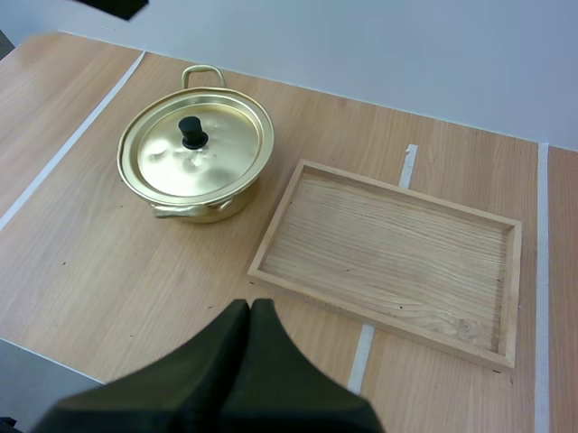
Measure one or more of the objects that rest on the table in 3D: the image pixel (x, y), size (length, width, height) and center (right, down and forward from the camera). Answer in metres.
gold metal pot: [195, 154], [0.164, 0.164, 0.100], [-0.101, -0.070, 0.402] m
wooden tray: [442, 275], [0.257, 0.162, 0.024], [0.106, 0.041, 0.377] m

